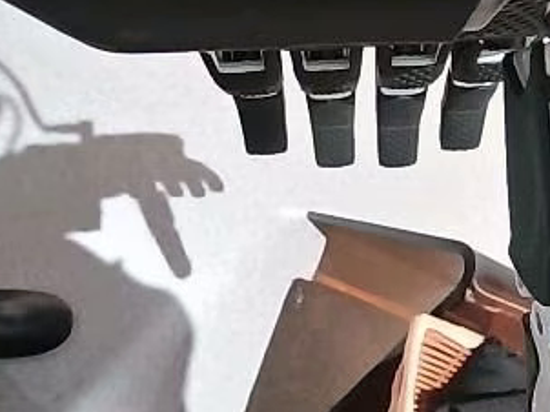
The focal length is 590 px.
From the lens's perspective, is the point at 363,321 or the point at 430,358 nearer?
the point at 430,358

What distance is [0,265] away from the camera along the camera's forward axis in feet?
2.06

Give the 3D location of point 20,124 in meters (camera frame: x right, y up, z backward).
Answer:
(-0.255, 0.083, -0.652)

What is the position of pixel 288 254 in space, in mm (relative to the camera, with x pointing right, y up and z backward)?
(18, -59, -723)

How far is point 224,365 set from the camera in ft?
2.24

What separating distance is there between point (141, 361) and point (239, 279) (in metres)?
0.13

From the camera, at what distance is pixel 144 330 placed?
2.170 feet

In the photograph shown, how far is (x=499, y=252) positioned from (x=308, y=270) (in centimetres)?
29.7

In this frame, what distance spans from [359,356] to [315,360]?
0.190 ft

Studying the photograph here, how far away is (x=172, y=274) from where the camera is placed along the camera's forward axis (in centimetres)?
67.8

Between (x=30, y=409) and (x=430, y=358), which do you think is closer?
(x=430, y=358)

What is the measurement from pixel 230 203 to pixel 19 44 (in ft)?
0.89

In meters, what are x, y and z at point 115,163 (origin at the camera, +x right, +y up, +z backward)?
(-0.169, 0.046, -0.676)

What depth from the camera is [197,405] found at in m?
0.67

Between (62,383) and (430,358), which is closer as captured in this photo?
(430,358)

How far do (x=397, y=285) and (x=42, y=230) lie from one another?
0.39 meters

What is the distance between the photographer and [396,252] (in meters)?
0.60

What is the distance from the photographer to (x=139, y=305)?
0.66 m

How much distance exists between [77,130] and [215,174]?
0.15 m

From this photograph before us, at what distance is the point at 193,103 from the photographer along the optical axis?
2.338 ft

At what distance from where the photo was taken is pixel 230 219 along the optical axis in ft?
2.32
